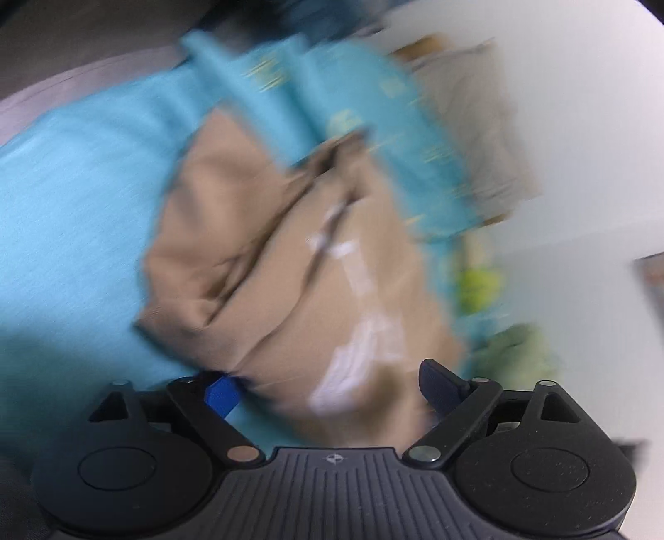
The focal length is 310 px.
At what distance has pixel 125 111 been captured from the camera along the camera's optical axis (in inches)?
5.09

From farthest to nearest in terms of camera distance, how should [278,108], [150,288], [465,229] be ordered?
[465,229] > [278,108] > [150,288]

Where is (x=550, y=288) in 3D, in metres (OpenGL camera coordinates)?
(0.948, 0.005, -1.123)

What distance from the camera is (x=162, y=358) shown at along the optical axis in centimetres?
12.7

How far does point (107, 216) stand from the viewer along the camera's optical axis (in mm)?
117

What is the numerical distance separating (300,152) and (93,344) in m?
0.20

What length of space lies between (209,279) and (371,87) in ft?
1.56

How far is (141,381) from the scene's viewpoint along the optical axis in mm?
115

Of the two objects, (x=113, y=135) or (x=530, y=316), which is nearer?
(x=113, y=135)

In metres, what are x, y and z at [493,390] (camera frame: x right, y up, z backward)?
(0.052, -0.033, -0.088)

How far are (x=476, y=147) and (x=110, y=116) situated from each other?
1107 millimetres

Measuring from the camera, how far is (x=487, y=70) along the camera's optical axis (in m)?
0.78

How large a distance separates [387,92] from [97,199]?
55.4cm

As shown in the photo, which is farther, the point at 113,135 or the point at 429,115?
the point at 429,115

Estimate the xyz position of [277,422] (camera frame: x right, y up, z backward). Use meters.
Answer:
(-0.033, -0.075, -0.162)

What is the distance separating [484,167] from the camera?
977 mm

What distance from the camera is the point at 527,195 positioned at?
3.523 ft

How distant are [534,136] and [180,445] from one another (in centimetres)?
145.2

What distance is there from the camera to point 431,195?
21.39 inches

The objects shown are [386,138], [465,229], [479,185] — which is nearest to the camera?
[386,138]

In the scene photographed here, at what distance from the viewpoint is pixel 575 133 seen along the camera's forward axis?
89.5 cm

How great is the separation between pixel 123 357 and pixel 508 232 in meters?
1.58

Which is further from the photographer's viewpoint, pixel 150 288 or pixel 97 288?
pixel 150 288
